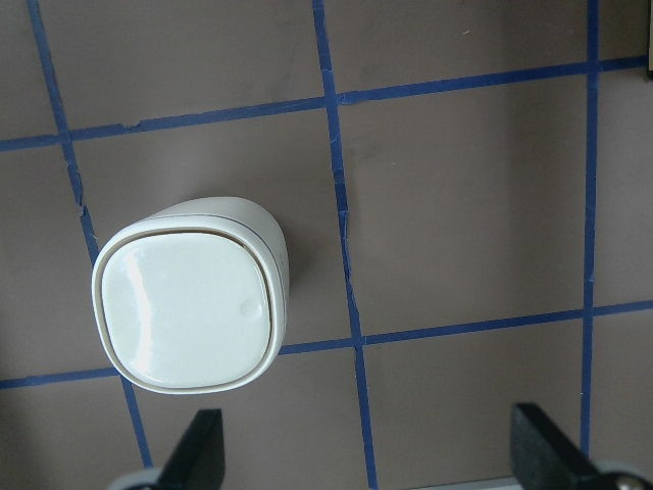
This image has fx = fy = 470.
estimated depth of the spot at pixel (48, 71): 409 millimeters.
estimated depth of the spot at pixel (143, 234): 315 millimeters.
estimated depth of the spot at pixel (47, 263): 456 millimeters.
estimated depth of the spot at pixel (309, 165): 439 millimeters.
estimated depth of the spot at pixel (357, 390): 501 millimeters.
